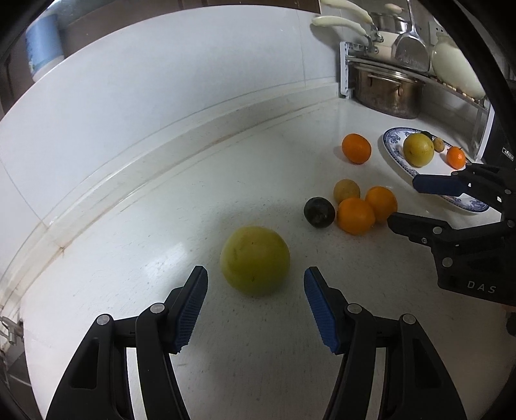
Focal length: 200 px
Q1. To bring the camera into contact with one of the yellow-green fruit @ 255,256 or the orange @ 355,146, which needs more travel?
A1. the orange

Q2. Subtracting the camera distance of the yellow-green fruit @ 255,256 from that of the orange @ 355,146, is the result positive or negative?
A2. positive

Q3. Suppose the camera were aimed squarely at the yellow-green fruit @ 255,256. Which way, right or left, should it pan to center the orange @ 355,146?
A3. right

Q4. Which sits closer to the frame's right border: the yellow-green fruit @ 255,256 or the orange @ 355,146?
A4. the orange

